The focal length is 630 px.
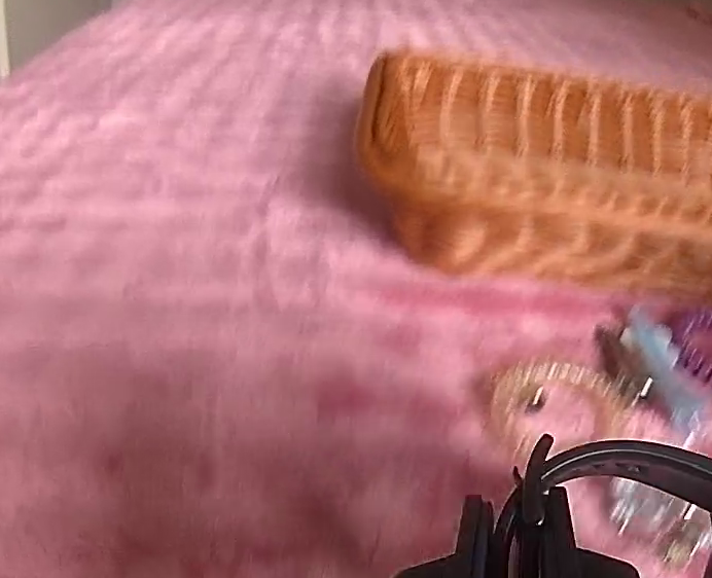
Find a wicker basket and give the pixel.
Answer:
(601,191)

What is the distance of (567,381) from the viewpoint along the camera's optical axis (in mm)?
238

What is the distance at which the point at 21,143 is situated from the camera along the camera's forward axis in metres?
0.408

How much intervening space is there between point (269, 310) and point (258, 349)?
24 millimetres

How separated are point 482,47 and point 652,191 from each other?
13.03 inches

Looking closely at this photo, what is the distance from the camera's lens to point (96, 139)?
1.331 ft

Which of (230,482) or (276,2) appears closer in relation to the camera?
(230,482)

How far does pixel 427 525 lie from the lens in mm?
182

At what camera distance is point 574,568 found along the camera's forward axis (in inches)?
3.39

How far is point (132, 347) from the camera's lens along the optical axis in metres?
0.243

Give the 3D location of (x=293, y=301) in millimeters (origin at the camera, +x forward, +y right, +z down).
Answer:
(269, -27, 5)

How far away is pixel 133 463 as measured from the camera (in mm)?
197

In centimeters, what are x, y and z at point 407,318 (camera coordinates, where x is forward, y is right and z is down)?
(26.5, 2.2, 1.2)

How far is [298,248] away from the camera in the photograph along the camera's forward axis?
11.91 inches

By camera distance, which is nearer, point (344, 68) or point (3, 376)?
point (3, 376)

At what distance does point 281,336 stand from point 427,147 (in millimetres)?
189

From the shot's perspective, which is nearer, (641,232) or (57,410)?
(57,410)

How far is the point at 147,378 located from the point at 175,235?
10.0 cm
